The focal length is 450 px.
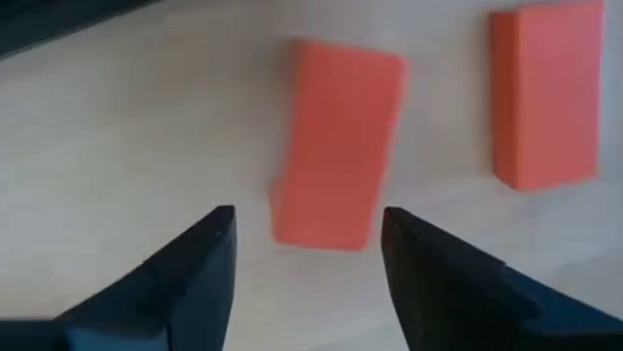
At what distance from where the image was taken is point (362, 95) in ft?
0.416

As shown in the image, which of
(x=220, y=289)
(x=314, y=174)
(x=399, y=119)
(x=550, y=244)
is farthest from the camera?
(x=550, y=244)

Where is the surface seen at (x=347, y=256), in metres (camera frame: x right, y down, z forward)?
(0.013, 0.031, 0.177)

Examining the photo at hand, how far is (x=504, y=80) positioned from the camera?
0.152 meters

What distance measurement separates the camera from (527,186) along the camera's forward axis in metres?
0.160

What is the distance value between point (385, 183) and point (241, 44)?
72 millimetres

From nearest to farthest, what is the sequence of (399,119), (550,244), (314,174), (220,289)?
(220,289)
(314,174)
(399,119)
(550,244)

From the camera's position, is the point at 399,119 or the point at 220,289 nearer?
the point at 220,289

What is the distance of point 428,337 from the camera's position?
0.281 feet

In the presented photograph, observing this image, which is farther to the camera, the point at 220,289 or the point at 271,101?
the point at 271,101

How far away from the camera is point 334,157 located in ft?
0.434

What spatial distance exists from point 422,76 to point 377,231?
6.1 centimetres

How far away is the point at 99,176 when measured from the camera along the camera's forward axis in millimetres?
152

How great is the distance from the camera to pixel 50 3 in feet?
0.383

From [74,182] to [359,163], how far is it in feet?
0.329

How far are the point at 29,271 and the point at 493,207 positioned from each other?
0.179 meters

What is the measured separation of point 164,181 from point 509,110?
12.1 cm

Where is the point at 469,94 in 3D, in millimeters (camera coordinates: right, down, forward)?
(55, -28, 158)

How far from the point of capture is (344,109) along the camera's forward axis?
0.128 meters

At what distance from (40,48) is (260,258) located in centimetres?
10.7

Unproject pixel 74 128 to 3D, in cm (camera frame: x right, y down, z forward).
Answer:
(-8.1, -1.6, 14.4)

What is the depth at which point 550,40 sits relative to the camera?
141 mm
